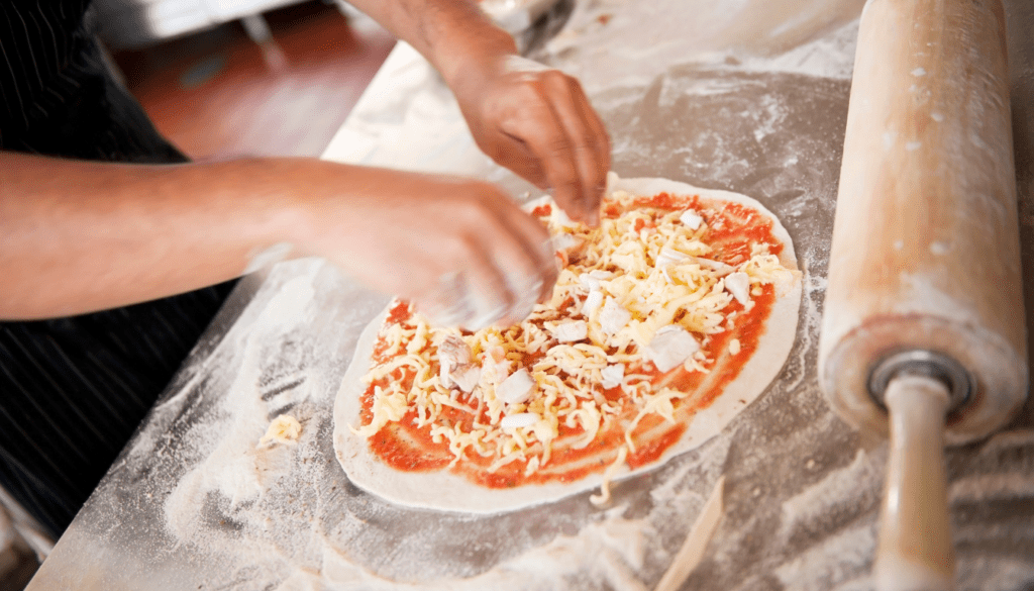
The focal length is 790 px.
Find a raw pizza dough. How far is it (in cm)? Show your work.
Location: (545, 493)
Edge pixels: (354, 480), (798, 306)
Span in the image = √((798 - 354)² + (480 - 306)²) = 477 px
Real span ≈ 29.3 cm
Distance = focal length × real span / span in the image = 790 × 29.3 / 477 = 48.5 cm
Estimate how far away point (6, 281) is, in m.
0.397
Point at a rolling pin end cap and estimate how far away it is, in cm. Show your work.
Location: (924, 369)
Edge pixels: (871, 371), (974, 381)
Span in the image = √((974 - 871)² + (381 - 371)²) = 103 px
Real span ≈ 4.6 cm
Distance = focal length × real span / span in the image = 790 × 4.6 / 103 = 35.3 cm
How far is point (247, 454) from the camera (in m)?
0.561
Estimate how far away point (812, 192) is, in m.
0.561
